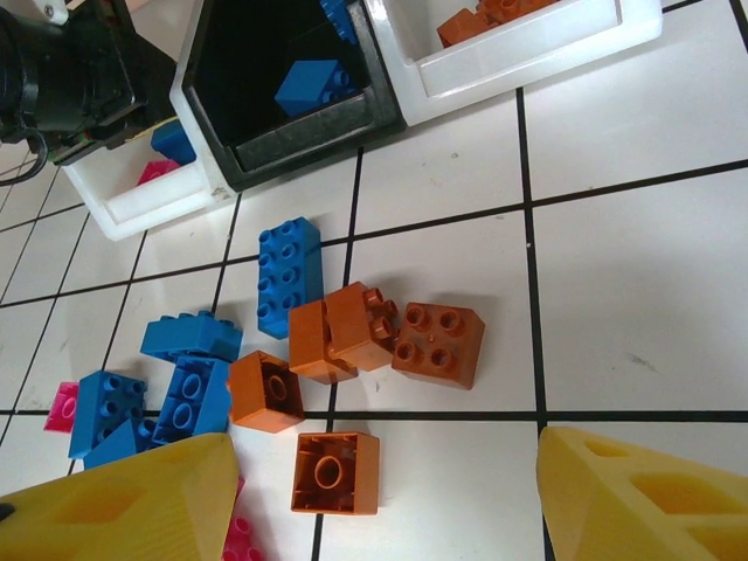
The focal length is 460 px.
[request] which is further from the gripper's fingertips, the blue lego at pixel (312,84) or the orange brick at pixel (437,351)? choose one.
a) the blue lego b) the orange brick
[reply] a)
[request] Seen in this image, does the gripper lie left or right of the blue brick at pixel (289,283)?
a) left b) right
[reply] b)
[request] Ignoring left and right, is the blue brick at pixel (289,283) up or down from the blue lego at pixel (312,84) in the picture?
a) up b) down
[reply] b)
